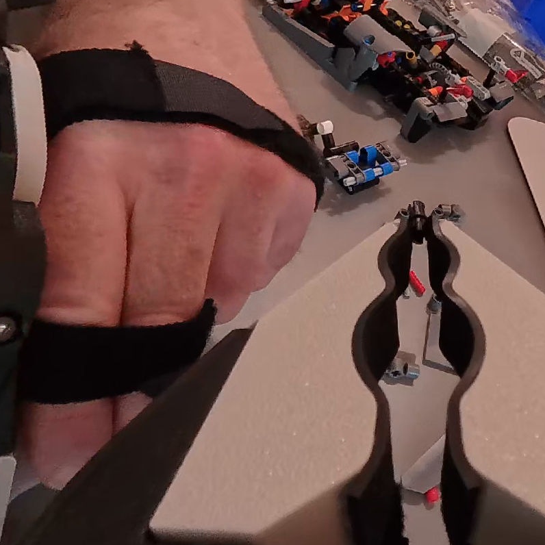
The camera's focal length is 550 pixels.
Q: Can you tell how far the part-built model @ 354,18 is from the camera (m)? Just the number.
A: 0.430
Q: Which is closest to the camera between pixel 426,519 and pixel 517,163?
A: pixel 426,519
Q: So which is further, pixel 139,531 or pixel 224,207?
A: pixel 224,207
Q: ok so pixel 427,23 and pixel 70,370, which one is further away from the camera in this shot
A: pixel 427,23
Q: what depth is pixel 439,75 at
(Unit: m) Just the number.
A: 0.429
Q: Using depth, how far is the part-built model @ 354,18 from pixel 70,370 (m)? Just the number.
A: 0.372
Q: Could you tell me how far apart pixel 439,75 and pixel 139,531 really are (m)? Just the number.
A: 0.435
